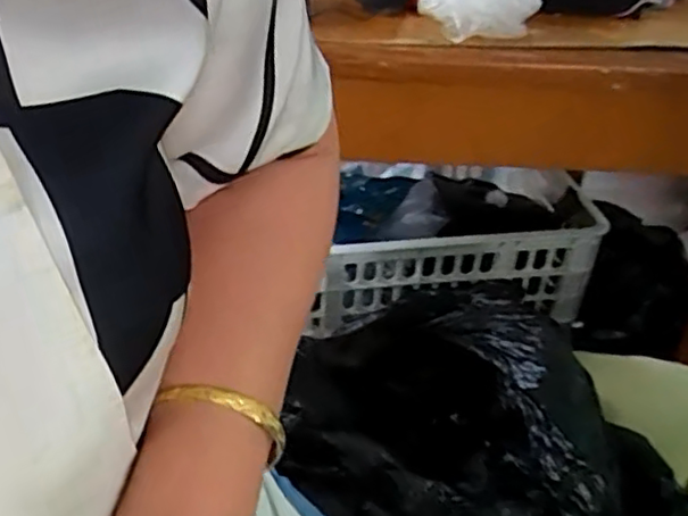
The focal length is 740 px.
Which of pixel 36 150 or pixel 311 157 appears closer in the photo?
pixel 36 150

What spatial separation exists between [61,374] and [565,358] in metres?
0.572

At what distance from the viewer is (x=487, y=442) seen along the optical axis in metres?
0.750

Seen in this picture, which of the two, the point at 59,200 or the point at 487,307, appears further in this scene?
the point at 487,307

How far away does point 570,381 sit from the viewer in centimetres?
67.4

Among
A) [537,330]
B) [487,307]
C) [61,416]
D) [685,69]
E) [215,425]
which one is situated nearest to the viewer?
[61,416]

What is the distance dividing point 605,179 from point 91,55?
1296 mm

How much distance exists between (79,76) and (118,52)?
1.2 centimetres

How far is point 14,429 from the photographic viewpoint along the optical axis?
0.186 m

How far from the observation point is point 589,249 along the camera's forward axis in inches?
38.74

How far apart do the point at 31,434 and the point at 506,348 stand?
0.566 metres

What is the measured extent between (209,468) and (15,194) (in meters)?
0.138

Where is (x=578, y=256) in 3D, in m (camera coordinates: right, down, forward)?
(0.303, -0.002, 0.986)

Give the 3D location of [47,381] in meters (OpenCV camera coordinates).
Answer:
(-0.078, 0.033, 0.189)

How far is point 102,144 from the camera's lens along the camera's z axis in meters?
0.188

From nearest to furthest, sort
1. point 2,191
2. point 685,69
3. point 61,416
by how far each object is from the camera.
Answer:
1. point 2,191
2. point 61,416
3. point 685,69

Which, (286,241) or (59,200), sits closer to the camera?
(59,200)

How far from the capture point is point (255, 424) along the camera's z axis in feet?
0.930

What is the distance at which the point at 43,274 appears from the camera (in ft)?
0.584

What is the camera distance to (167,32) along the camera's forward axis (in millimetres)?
198

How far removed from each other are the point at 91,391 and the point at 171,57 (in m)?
0.096

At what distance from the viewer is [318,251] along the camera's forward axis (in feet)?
1.126

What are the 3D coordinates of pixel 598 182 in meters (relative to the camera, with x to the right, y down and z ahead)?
(0.456, -0.137, 1.367)
